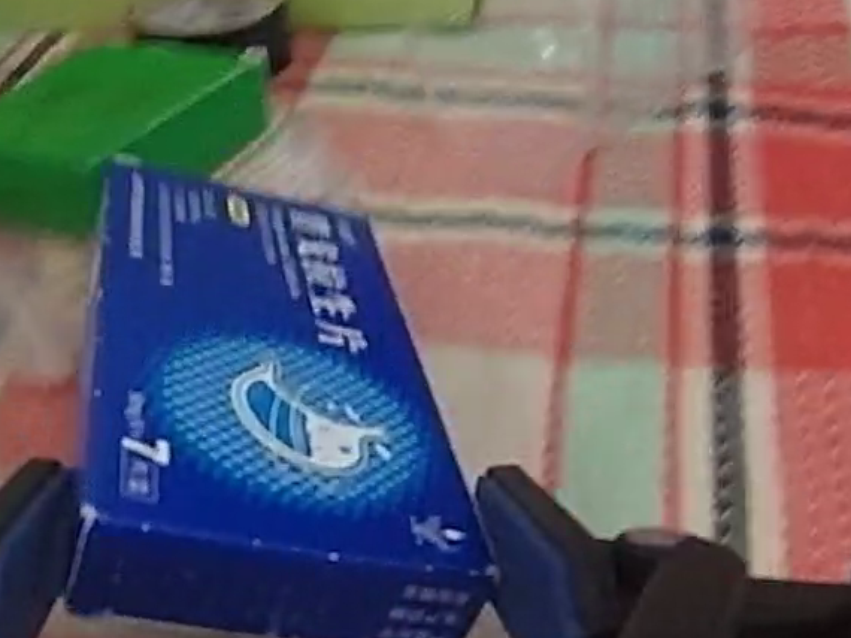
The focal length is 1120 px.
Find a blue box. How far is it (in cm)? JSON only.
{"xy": [270, 469], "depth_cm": 12.7}
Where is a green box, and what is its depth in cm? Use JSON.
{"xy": [30, 159], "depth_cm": 24.7}
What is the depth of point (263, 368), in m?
0.145
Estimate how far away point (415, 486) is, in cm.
13.0
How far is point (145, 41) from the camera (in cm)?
31.1
